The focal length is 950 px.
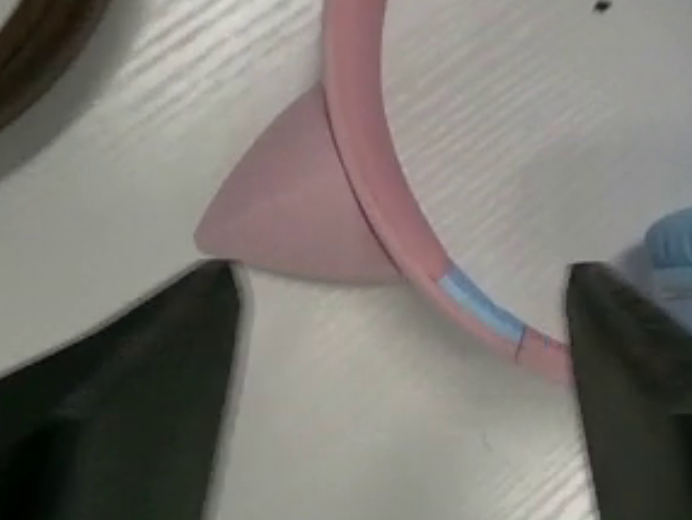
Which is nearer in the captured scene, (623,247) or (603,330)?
(603,330)

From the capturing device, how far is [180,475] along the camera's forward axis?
0.13 meters

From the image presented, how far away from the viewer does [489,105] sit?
0.24 meters

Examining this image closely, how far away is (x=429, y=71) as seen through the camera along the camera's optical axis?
0.24 metres

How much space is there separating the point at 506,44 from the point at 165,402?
157 mm

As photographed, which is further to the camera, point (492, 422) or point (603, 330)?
point (492, 422)

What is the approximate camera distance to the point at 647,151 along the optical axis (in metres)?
0.25

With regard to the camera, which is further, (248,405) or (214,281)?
(248,405)

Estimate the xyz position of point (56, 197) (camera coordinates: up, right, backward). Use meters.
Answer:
(0.016, -0.069, -0.235)

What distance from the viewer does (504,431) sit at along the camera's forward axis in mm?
246

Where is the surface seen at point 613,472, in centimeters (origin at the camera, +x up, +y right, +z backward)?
(-2.6, 3.3, -11.7)

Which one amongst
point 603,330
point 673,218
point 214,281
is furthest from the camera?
point 673,218

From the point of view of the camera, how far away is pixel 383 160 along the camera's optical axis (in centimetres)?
21.6

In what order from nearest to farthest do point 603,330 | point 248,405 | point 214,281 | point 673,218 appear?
point 603,330 < point 214,281 < point 673,218 < point 248,405

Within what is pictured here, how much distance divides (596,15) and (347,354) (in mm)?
110

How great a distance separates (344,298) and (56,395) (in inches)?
5.84

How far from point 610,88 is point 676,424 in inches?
6.89

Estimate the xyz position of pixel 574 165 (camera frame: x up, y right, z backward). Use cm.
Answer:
(2.5, 6.0, -24.4)

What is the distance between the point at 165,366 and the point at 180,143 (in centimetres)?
12.6

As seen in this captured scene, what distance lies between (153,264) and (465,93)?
3.51 inches

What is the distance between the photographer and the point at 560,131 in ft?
0.80

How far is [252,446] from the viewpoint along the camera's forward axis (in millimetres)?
241

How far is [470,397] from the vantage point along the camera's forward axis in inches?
9.63
